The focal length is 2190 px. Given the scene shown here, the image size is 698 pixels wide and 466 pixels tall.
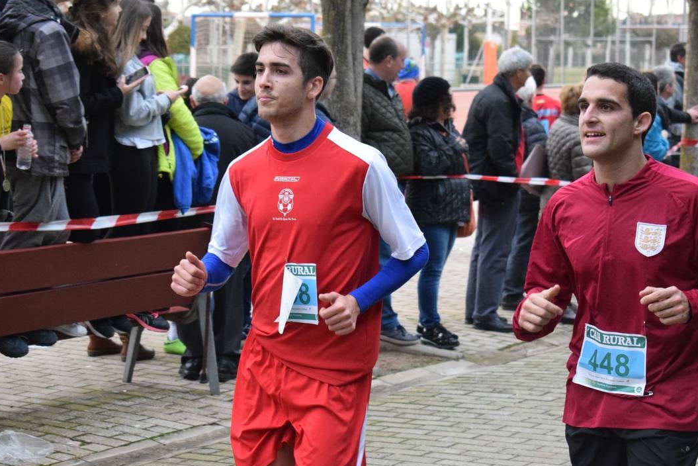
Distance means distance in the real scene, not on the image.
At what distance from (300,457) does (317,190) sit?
89 centimetres

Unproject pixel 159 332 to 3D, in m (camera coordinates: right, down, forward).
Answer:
(-1.50, 0.79, 17.31)

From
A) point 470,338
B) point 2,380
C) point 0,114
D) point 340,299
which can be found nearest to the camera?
point 340,299

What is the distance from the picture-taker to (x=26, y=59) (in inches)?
489

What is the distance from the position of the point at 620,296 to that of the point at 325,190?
1.07 meters

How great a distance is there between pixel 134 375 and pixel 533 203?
6069mm

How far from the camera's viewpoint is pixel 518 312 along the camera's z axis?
23.4ft

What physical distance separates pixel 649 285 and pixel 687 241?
7.1 inches

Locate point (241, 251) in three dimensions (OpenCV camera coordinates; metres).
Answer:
(-0.39, 0.07, 7.91)

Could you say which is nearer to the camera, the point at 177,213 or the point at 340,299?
the point at 340,299

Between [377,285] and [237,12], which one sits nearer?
[377,285]

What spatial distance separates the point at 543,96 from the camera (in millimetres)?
27088

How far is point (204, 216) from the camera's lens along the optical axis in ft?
50.8

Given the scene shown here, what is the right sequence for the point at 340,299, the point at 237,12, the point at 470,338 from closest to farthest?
the point at 340,299, the point at 470,338, the point at 237,12

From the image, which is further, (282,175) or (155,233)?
(155,233)

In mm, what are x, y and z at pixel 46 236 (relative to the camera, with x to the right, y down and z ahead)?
(-1763, 21, 12809)

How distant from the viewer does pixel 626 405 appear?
6.84 metres

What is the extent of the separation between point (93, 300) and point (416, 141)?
451cm

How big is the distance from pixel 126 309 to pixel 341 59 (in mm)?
3473

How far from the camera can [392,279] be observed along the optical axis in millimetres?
7262

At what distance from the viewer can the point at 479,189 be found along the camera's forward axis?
703 inches

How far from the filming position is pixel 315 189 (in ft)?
23.9

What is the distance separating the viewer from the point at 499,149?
17.7 m
